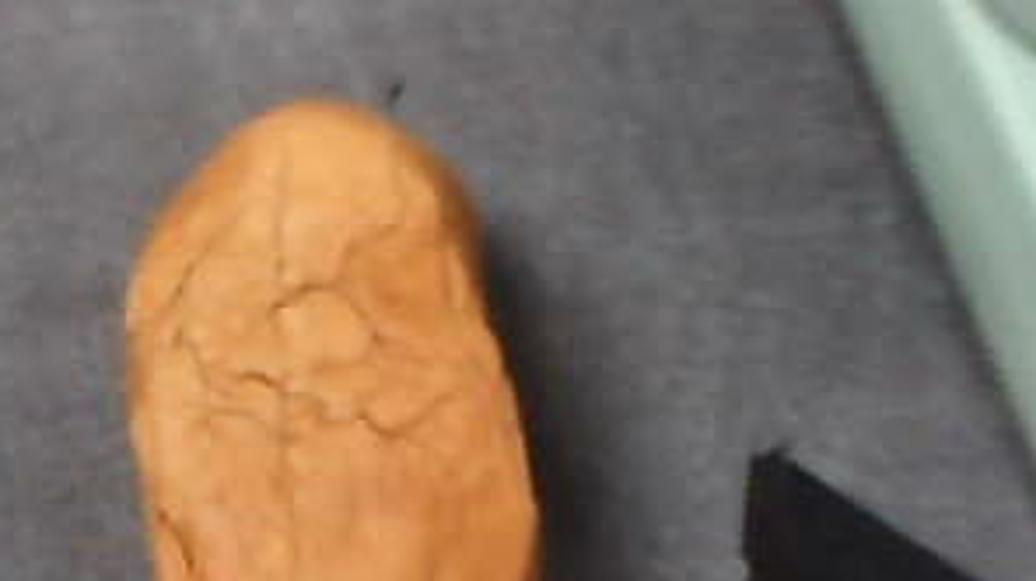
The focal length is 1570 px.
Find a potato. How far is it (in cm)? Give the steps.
Pixel: (330, 446)
Opposite edges: (143, 497), (521, 444)
Size in the image = √((521 − 143)² + (497 − 444)²) = 382 px
True size ≈ 4.6 cm
Depth = focal length × true size ÷ size in the image = 1570 × 4.6 ÷ 382 = 18.9 cm
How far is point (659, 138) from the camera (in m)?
0.259
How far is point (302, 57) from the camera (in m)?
0.263
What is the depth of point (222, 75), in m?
0.262
